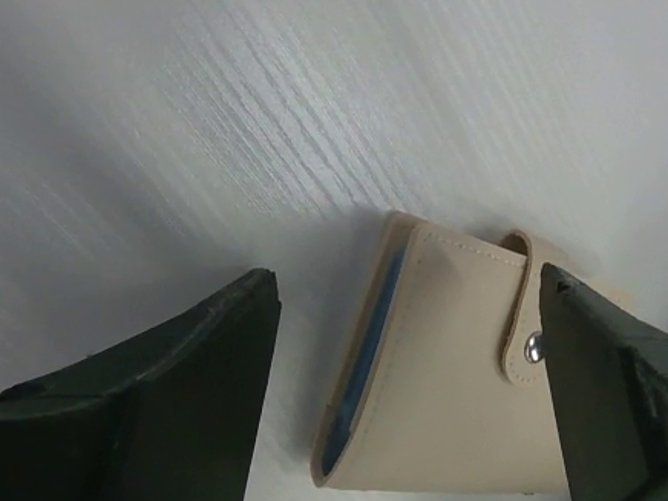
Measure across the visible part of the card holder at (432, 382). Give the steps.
True size: about 7.7 cm
Opposite edges: (438, 492), (449, 228)
Apparent size = sqrt((449 - 438)^2 + (492 - 228)^2) = 264 px
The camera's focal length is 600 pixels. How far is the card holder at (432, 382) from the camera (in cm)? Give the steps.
Distance = focal length * true size / apparent size = 600 * 7.7 / 264 = 17.5 cm
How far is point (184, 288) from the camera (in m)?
0.138
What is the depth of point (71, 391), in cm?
7.5
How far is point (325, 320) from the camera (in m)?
0.161
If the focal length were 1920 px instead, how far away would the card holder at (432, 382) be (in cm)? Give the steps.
Distance = focal length * true size / apparent size = 1920 * 7.7 / 264 = 56.0 cm
